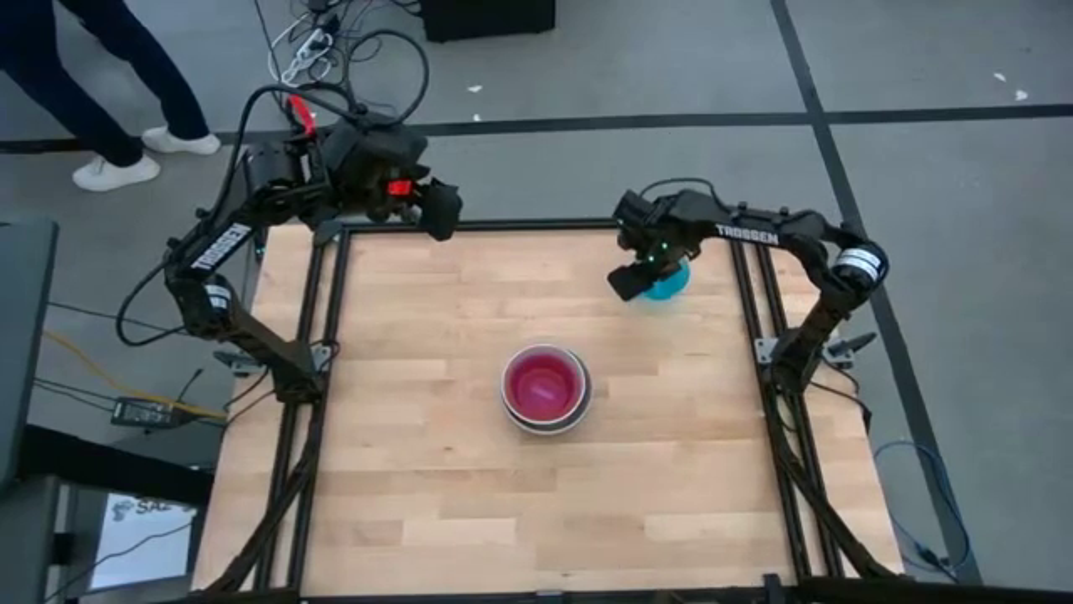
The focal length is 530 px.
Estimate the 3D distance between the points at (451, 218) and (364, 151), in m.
0.145
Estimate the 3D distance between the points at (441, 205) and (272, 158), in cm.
18.7
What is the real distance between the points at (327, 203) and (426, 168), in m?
0.207
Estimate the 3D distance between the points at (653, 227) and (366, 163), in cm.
47.0
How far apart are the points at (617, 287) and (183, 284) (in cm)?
65.5
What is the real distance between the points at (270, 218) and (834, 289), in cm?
69.3
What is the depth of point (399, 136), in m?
0.567
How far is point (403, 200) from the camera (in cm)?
66.5
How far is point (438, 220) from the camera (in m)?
0.651
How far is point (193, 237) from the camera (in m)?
0.594
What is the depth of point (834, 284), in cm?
69.9
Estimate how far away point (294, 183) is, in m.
0.539
